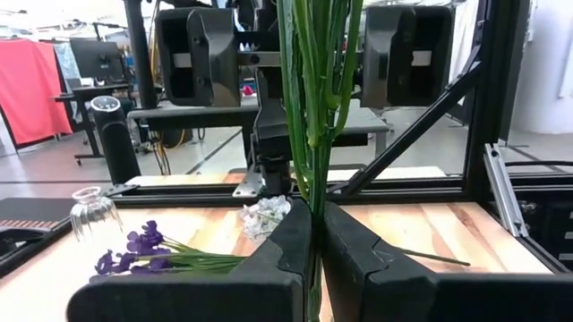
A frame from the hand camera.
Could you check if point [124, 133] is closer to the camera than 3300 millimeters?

Yes

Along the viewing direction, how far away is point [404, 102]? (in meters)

Relative to the camera, point [404, 102] sits at a depth of 0.181 meters.

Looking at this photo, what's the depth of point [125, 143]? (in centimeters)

From the viewpoint of this photo, point [125, 143] is 137.2 centimeters away.

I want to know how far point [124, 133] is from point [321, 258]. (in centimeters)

The direct distance between point [124, 133] and point [321, 258] works out to 150.4 centimeters.

